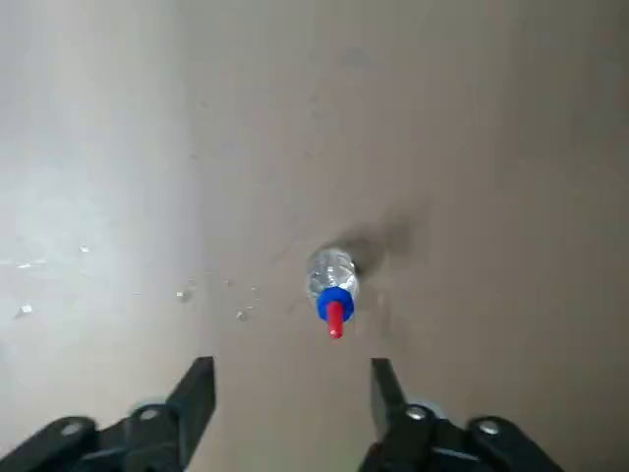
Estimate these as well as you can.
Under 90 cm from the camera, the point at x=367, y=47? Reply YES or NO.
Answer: YES
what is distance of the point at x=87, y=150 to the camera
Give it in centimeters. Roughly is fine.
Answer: 41 cm
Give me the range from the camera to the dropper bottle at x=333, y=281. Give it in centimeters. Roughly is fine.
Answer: 38 cm
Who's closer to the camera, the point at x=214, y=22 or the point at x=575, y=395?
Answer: The point at x=214, y=22
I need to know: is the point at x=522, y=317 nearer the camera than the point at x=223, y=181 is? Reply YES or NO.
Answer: NO
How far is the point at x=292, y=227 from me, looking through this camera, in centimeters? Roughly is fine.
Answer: 44 cm
